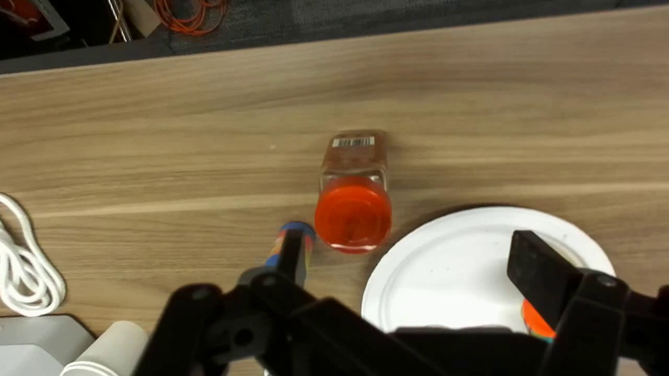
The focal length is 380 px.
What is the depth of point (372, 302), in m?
0.34
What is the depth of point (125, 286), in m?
0.40
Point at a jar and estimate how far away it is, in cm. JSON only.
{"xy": [354, 212], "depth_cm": 21.1}
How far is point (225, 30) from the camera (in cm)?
132.5
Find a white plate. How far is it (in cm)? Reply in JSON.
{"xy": [440, 283], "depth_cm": 35.2}
